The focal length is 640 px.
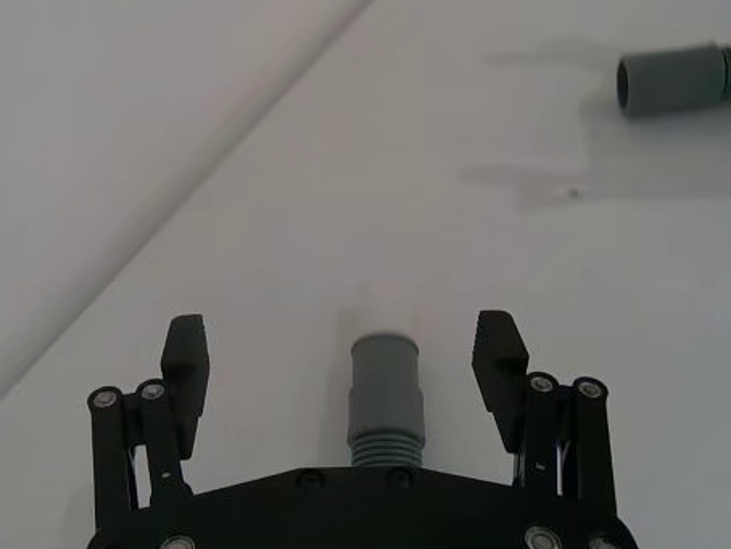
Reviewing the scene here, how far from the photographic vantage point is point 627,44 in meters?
0.33

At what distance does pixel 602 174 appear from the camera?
263 mm

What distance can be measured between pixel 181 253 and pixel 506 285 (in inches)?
4.77

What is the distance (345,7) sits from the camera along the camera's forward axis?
0.38 meters

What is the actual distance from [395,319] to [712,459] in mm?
102

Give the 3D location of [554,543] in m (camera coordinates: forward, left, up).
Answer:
(0.099, -0.028, -0.041)

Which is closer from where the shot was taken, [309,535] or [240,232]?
[309,535]

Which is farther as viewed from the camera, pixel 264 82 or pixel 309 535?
pixel 264 82

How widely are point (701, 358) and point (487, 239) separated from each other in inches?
3.15

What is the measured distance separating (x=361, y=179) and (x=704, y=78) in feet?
0.52

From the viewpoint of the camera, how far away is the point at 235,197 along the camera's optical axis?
0.833 ft

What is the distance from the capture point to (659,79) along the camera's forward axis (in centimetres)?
28.2

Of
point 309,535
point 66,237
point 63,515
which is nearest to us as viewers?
point 309,535

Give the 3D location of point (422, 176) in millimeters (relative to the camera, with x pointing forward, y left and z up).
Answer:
(261, -23, 40)

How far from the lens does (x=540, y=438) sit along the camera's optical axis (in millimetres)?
136

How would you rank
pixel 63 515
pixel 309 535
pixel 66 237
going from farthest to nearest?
pixel 66 237 > pixel 63 515 > pixel 309 535

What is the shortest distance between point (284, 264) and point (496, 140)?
4.34 inches

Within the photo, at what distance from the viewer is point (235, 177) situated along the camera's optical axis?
261 mm

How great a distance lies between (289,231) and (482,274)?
0.07m

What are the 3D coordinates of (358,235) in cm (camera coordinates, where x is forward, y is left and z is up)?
(24.0, 0.3, 1.5)

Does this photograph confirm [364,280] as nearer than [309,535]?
No

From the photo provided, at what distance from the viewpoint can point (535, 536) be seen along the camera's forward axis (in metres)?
0.10

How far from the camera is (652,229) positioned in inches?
9.68
